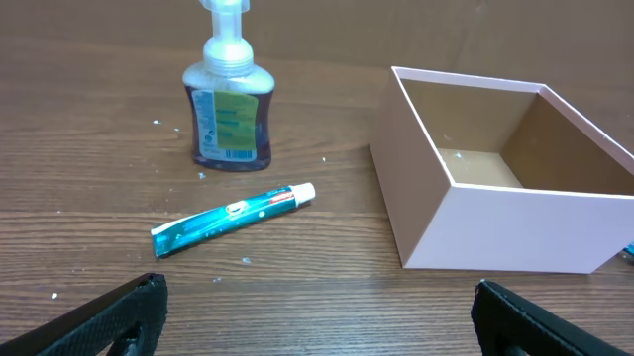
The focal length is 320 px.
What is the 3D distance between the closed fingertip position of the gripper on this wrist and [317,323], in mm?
158

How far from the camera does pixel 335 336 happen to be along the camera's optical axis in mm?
230

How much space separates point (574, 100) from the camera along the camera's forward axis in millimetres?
616

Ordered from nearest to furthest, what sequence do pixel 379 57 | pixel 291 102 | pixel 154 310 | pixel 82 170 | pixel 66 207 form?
pixel 154 310 < pixel 66 207 < pixel 82 170 < pixel 291 102 < pixel 379 57

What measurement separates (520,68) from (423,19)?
0.810 feet

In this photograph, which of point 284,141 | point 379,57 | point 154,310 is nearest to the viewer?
point 154,310

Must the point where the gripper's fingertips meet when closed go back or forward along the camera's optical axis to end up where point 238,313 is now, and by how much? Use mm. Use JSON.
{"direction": "forward", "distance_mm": 138}

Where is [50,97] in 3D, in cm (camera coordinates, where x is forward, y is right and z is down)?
(39.9, -33.6, -10.3)

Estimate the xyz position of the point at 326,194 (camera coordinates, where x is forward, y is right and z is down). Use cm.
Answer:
(33.6, 0.9, 1.6)

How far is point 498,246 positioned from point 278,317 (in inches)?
7.27

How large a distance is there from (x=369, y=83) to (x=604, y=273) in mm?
399

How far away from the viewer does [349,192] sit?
1.128ft

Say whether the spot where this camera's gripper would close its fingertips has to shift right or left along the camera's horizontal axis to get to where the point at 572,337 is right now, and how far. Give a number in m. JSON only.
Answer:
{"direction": "right", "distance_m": 0.050}

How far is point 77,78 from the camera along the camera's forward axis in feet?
1.440

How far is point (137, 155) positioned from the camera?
0.341 m

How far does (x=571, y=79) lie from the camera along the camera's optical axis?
67.4cm

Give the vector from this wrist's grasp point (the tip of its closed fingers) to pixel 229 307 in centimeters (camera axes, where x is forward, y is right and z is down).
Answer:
(14.1, -6.4, 6.1)

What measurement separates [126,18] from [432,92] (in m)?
0.491

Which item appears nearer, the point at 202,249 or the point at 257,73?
the point at 202,249

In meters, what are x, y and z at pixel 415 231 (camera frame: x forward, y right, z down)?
(0.259, 0.078, 0.043)

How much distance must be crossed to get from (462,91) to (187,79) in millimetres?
293

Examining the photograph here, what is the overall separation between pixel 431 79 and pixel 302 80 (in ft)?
0.758

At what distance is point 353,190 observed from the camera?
0.347 meters

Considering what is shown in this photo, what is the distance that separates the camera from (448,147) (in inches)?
16.72

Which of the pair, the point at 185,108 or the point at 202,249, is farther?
the point at 185,108

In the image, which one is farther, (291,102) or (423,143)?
(291,102)

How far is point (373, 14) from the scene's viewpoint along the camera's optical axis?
1.803 ft
